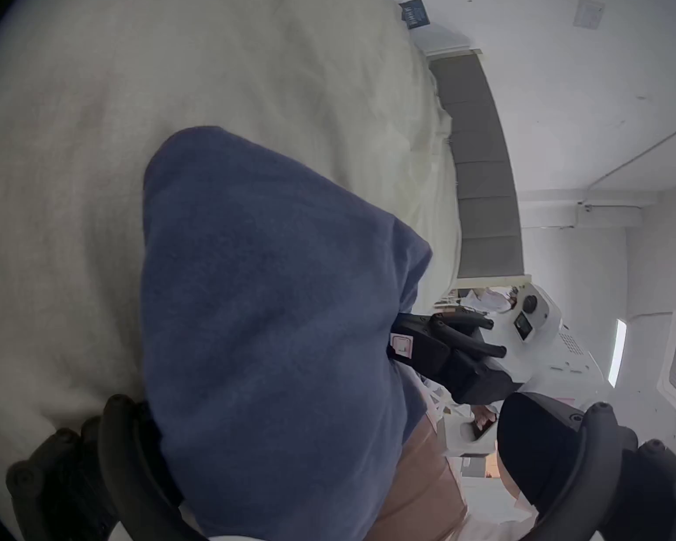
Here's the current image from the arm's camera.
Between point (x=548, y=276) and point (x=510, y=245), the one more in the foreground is point (x=510, y=245).
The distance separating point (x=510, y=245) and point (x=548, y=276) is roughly 2493 mm.
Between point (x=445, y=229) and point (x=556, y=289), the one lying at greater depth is point (x=556, y=289).
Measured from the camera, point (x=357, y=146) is 183 mm away.
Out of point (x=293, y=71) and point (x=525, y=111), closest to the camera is point (x=293, y=71).
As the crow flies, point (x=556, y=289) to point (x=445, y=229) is 2921 mm.
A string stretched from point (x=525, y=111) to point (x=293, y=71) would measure 2252 mm.
